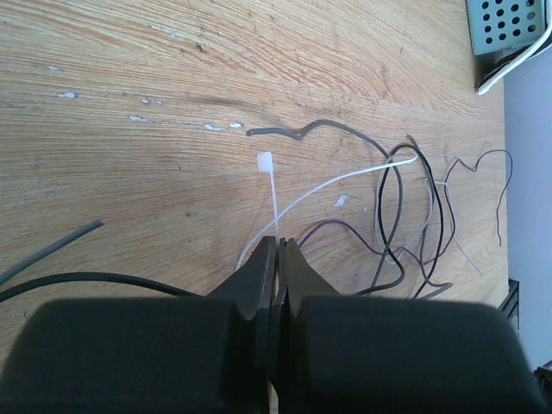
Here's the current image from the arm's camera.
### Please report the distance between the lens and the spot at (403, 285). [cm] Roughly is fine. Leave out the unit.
32

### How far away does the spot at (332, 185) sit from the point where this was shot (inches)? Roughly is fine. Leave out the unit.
10

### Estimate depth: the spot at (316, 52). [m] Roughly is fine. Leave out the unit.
0.23

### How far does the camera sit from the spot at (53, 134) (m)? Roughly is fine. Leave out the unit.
0.12

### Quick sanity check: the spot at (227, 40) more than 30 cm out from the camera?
No.

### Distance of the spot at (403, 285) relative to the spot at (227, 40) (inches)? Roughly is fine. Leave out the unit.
10

